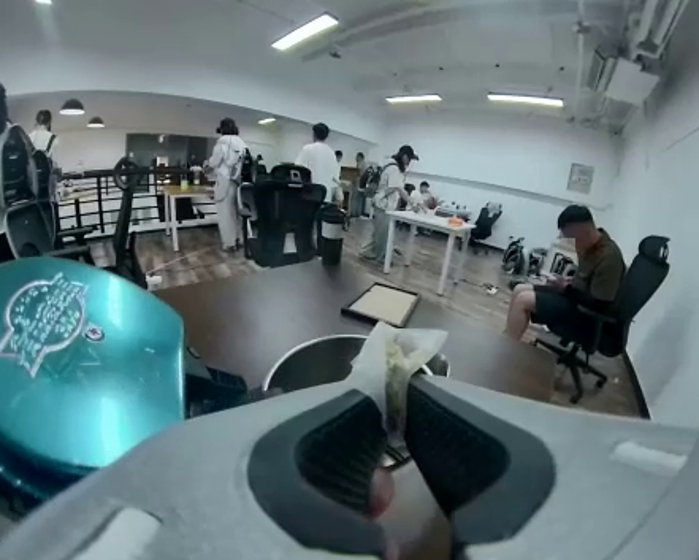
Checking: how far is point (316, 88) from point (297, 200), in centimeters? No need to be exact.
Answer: 399 centimeters
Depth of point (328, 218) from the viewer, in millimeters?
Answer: 814 millimeters
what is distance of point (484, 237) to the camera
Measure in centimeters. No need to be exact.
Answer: 435 centimeters
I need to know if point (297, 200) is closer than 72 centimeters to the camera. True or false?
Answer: False
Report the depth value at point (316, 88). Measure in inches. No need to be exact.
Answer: 156 inches
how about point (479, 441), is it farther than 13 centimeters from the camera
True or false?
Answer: False
